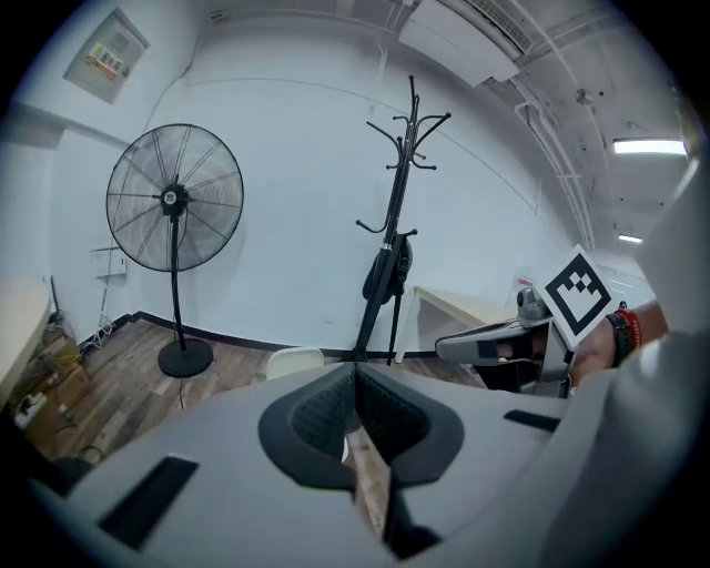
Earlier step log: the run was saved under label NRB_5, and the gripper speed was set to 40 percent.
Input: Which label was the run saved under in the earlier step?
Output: NRB_5
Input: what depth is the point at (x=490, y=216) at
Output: 1476mm
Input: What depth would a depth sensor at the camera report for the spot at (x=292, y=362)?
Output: 488mm
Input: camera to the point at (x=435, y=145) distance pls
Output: 1169mm
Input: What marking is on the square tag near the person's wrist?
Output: It has a black-and-white blocky pattern like a fiducial marker, with a white border.
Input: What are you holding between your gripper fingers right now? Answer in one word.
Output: Nothing
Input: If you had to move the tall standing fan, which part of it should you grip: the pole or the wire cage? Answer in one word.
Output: Pole
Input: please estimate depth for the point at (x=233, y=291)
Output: 1118mm
